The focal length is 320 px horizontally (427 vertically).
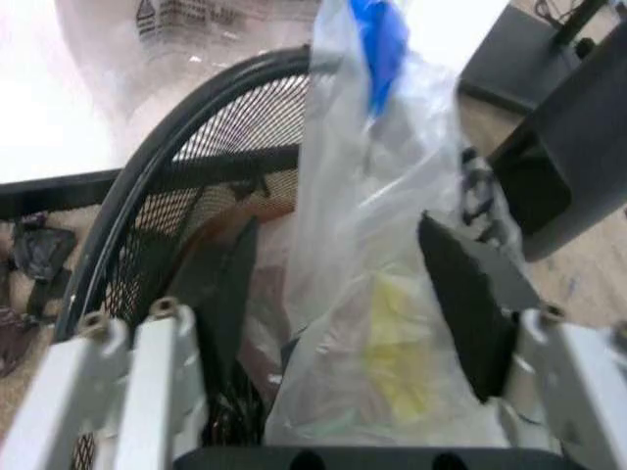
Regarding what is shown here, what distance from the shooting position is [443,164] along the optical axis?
0.157 metres

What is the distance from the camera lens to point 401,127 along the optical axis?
5.98 inches

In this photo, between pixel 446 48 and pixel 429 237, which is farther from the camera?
pixel 446 48

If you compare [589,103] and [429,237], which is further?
[589,103]

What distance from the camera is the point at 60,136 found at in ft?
1.207

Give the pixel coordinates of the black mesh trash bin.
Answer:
[187,196]

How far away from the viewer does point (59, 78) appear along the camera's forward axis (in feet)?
1.058

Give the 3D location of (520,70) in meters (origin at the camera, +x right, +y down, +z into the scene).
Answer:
(0.676, -0.406, 1.023)

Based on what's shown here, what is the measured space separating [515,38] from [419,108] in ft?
4.121

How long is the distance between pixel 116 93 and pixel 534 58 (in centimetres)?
130.3

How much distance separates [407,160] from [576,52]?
1560 millimetres

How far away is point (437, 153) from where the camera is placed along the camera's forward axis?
0.509ft

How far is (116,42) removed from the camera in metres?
0.289

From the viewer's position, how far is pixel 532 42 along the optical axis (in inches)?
45.00

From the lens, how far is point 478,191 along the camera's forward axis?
0.180 m

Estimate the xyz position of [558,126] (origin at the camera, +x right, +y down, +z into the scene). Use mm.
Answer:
(506, -171, 647)

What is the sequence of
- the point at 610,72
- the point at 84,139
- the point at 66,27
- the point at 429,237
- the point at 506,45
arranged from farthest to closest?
the point at 506,45
the point at 610,72
the point at 84,139
the point at 66,27
the point at 429,237

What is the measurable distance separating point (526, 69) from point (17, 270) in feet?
4.417
